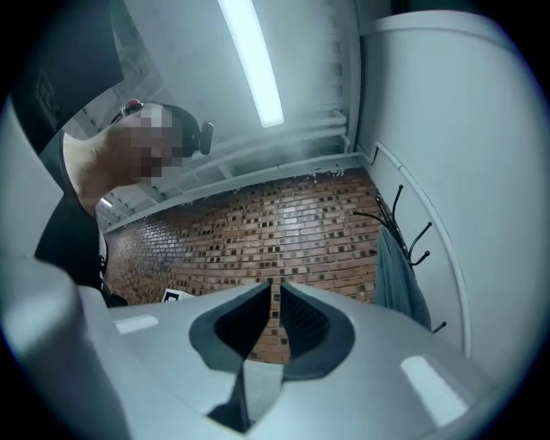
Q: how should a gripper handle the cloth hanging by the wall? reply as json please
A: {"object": "grey-blue cloth", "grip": "pinch a fold near the top", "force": "gentle", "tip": "lift it up and off the hook before pulling away so the stand doesn't tip"}
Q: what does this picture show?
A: a fisheye view from a gripper, with a person wearing headgear on the left, a brick wall ahead and a coat stand on the right.
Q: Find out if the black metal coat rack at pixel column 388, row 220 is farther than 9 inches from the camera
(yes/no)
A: Yes.
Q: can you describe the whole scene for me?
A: it's an indoor room with a brick wall, a white wall on the right and a long bright light on a pale ceiling with pipes. a person in dark clothes with something strapped on their head is on the left, and a dark stand with a cloth hanging on it is on the right. the gripper's dark fingers and pale body fill the bottom of the view.
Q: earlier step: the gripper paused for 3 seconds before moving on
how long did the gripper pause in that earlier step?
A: it paused for 3 seconds.
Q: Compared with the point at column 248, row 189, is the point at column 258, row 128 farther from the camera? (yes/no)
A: No.
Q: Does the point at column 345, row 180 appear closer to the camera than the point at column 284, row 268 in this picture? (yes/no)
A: No.
